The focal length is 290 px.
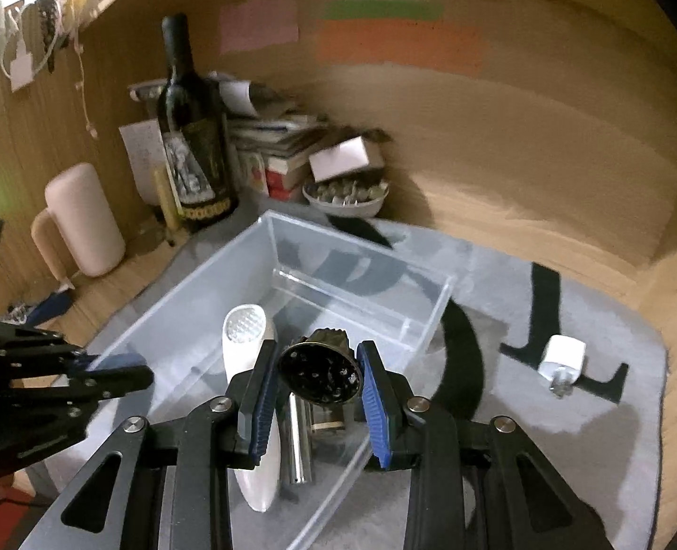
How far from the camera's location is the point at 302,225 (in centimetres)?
23.1

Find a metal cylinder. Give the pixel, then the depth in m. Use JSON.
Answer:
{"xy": [298, 443], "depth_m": 0.160}

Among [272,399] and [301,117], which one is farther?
[301,117]

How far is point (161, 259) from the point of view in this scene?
34.1 cm

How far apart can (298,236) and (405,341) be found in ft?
0.409

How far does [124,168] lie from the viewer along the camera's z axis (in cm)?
34.3

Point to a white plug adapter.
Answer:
[562, 358]

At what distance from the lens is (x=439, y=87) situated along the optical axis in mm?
281

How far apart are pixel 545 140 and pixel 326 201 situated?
0.284m

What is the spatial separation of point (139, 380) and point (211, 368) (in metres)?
0.072

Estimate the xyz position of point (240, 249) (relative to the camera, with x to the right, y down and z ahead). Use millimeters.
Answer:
(-79, -21, 226)

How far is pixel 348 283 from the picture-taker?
9.61 inches

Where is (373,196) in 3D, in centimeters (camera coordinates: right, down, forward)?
(4.3, -9.4, 33.8)

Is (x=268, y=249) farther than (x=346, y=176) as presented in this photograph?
No

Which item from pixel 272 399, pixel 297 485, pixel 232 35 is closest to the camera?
pixel 272 399

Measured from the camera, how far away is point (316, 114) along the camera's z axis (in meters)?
0.369

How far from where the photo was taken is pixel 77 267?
0.314 metres

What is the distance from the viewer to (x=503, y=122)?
26.9 centimetres

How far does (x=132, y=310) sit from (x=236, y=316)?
15.4 cm
